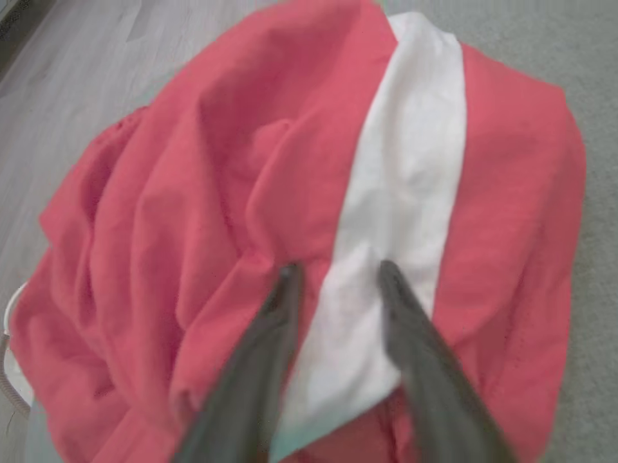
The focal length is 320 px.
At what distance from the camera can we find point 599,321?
0.105m

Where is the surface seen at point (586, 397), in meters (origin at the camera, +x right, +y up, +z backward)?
(0.099, -0.059, -0.098)

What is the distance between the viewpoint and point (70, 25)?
166.0 cm

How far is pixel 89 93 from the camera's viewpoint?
120.7 centimetres

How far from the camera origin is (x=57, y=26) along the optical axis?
1.715 m

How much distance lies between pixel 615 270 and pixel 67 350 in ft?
0.755

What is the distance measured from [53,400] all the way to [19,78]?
6.551 ft

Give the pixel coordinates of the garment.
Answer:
(216, 193)

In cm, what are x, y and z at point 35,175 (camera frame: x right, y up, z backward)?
(-85.4, 17.6, -104.3)

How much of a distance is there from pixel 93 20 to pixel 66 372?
2.038m

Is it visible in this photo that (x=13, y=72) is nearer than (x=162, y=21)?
No

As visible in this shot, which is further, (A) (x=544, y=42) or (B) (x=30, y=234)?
(B) (x=30, y=234)

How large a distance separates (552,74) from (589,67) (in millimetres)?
20

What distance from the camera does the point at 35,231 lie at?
0.900 metres

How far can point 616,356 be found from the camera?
0.099 metres

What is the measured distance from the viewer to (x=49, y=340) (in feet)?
0.467

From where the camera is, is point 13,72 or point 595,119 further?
point 13,72

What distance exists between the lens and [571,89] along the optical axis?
154 mm
